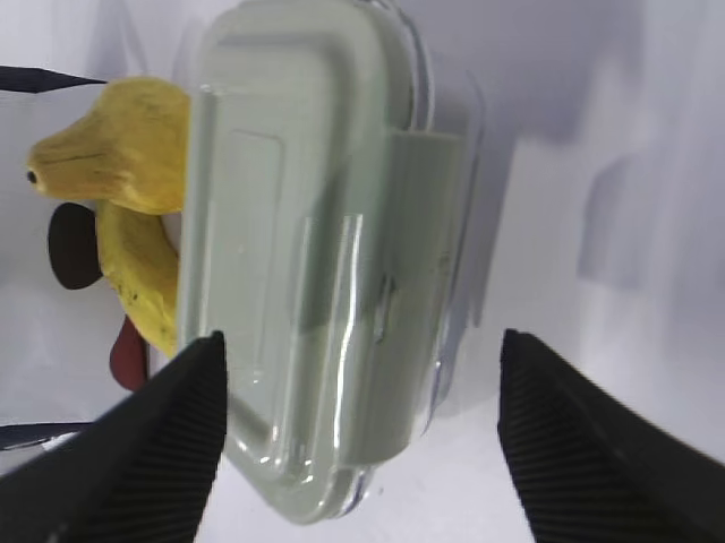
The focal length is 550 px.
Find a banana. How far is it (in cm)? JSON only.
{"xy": [121, 155], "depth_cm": 25.8}
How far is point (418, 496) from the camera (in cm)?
20.2
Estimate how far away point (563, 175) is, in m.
0.153
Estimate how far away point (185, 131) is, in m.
0.267
